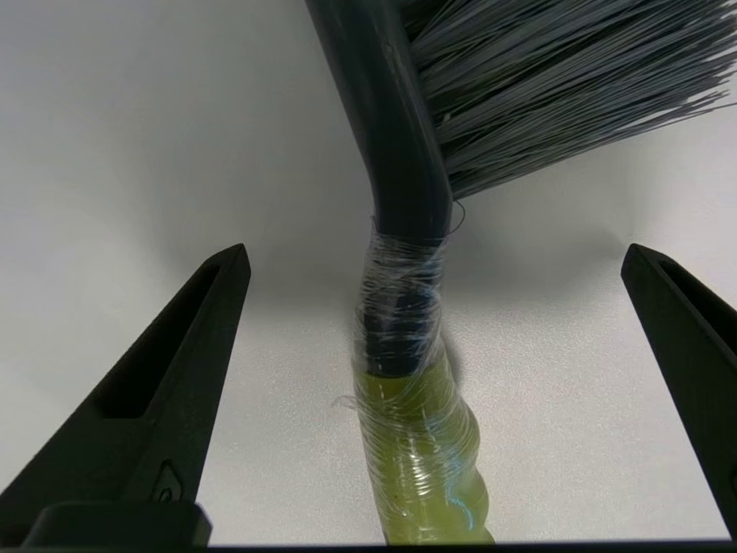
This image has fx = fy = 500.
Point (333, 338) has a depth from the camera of 13.8 cm.
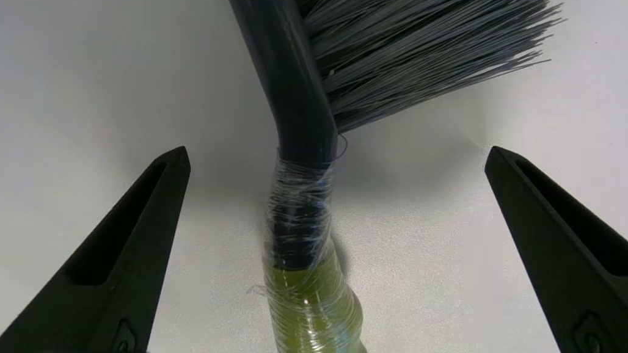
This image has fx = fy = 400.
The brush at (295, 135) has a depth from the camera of 9.9 cm.
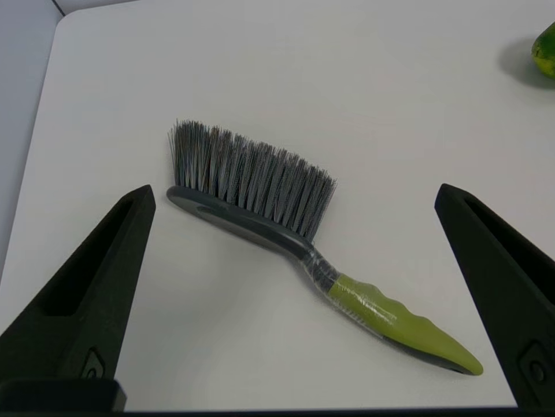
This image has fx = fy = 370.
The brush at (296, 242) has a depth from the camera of 28.6 cm.
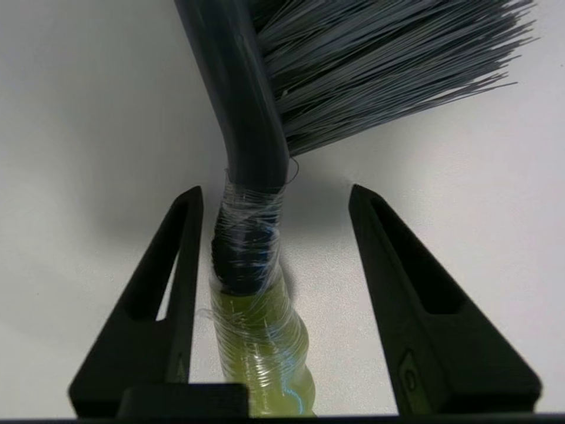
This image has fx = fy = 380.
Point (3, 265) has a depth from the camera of 12.4 cm.
